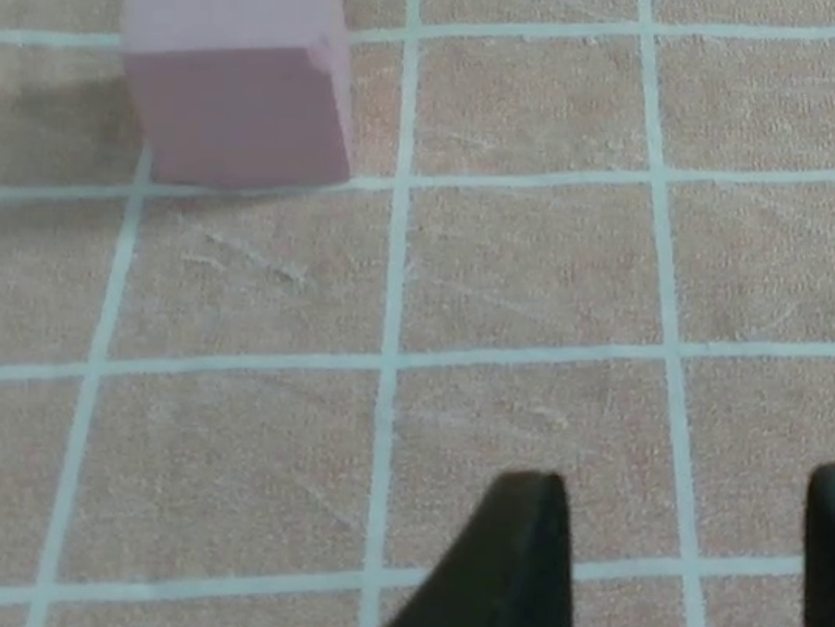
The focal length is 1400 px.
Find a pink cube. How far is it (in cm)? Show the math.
Pixel: (235, 31)
Endpoints: (124, 61), (347, 51)
Size in the image = √((347 − 124)² + (61 − 51)²) = 223 px
Actual size ≈ 3.7 cm
Depth = focal length × actual size / size in the image = 1400 × 3.7 / 223 = 23.2 cm
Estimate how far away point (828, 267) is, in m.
0.25
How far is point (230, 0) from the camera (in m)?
0.24
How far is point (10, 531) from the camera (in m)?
0.22
